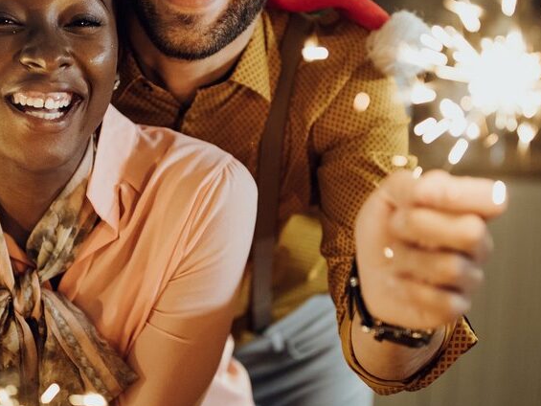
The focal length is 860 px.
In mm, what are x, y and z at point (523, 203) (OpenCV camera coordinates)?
(659, -2, 2348)

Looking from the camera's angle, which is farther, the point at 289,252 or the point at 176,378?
the point at 289,252

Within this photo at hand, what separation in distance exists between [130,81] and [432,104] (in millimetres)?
1399

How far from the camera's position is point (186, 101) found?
1207 mm

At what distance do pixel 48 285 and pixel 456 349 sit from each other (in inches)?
18.8

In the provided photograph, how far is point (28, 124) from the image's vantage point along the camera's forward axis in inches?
34.9

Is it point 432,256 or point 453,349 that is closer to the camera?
point 432,256

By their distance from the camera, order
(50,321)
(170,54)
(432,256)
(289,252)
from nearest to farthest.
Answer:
(432,256) → (50,321) → (170,54) → (289,252)

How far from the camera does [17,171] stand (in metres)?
0.95

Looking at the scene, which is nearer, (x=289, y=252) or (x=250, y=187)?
(x=250, y=187)

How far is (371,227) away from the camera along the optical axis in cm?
82

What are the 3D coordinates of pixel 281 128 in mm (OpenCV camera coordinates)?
(14, -106, 1226)

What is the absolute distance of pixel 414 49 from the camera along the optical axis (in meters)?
1.21

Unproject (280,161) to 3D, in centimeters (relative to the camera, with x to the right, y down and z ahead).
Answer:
(1, -6, 124)

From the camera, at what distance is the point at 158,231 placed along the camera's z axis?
980 millimetres

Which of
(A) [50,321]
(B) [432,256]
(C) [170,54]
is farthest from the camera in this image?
(C) [170,54]

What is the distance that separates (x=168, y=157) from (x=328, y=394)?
720mm

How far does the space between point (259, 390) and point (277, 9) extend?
67 centimetres

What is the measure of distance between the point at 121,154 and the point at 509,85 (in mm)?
477

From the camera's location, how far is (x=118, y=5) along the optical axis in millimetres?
1046

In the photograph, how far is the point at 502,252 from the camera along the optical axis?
2.38 metres

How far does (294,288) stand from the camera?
57.9 inches

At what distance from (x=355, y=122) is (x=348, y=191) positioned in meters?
0.10
